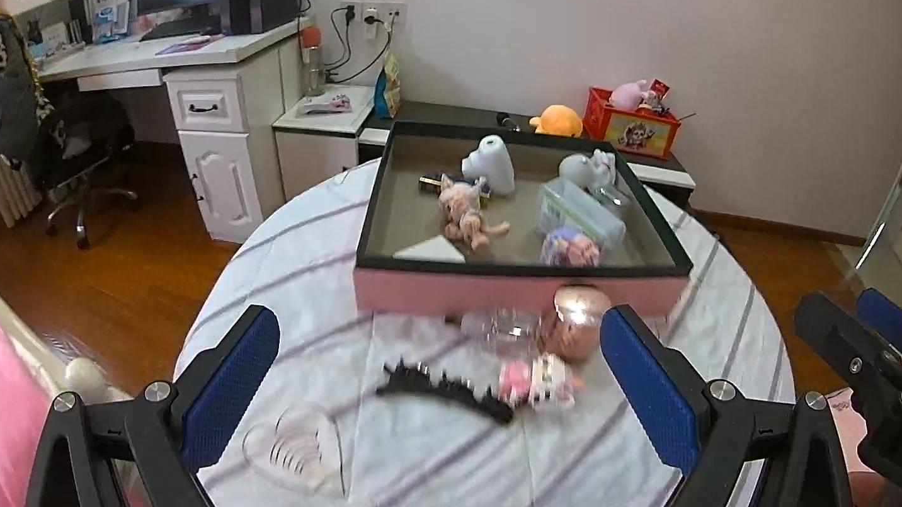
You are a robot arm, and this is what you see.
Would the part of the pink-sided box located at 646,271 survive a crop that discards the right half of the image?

No.

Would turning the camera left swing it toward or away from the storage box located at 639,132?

Away from.

